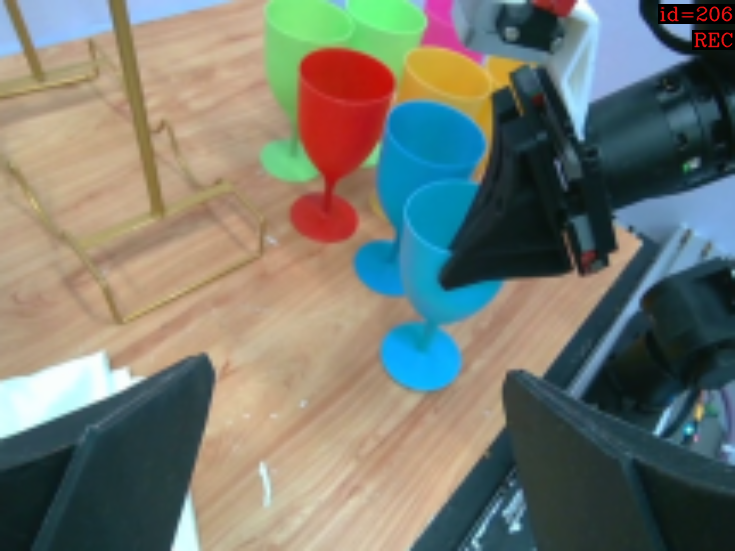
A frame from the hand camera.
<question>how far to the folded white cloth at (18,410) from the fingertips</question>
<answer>approximately 31.8 cm</answer>
